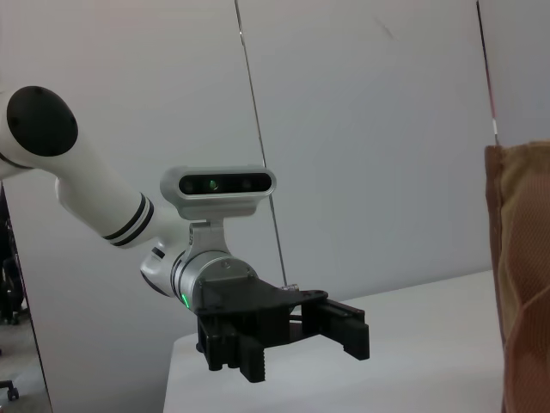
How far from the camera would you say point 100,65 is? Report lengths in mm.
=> 804
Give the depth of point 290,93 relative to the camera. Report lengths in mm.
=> 840
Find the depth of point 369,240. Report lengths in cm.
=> 88.0
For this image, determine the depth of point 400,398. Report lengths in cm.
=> 56.3
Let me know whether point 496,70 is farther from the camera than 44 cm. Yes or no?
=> Yes.
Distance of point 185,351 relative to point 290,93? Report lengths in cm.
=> 43.8
